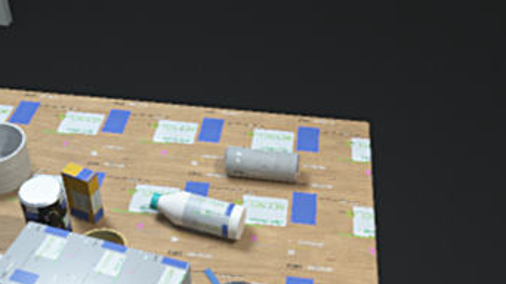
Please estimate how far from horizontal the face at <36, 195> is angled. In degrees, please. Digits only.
2
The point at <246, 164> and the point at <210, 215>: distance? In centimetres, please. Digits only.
14.8
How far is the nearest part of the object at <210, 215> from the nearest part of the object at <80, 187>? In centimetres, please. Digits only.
8.1
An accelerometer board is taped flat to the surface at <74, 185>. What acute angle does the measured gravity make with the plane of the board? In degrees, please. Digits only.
1
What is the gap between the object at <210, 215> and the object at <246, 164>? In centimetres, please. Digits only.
9.1
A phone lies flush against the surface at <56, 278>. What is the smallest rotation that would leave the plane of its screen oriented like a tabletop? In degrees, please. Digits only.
0
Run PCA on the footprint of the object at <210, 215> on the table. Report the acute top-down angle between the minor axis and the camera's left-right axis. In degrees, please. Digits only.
75
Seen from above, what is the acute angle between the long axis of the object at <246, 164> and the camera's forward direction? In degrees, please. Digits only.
85
